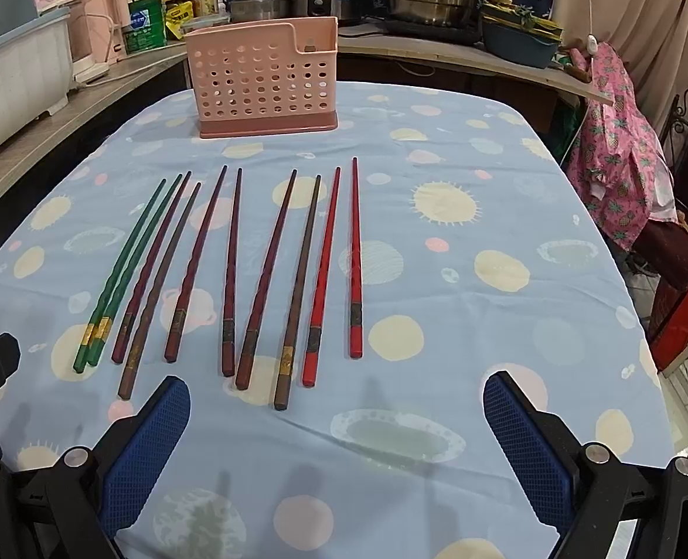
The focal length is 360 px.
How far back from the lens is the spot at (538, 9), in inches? 33.7 in
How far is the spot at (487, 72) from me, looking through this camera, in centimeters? 76.9 cm
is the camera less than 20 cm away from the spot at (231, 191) No
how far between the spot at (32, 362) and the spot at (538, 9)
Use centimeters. 150.8 cm
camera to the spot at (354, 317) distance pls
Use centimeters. 23.7 cm
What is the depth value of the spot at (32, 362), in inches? 7.9 in
